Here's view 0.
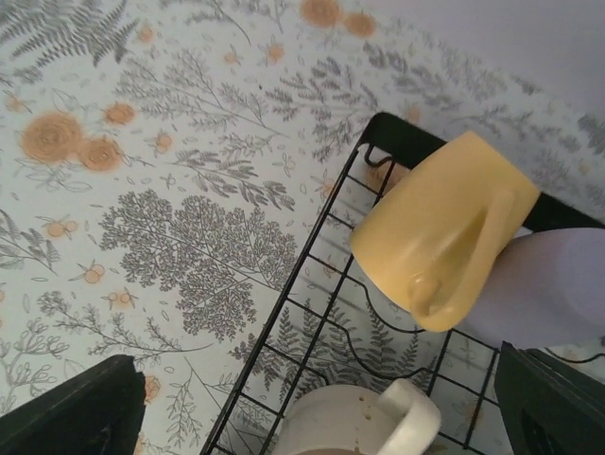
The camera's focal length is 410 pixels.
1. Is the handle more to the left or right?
right
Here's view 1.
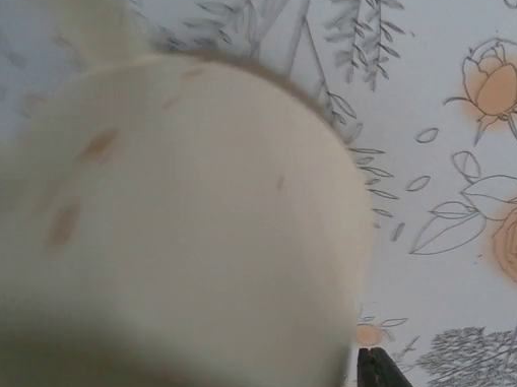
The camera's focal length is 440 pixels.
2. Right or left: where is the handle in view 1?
left
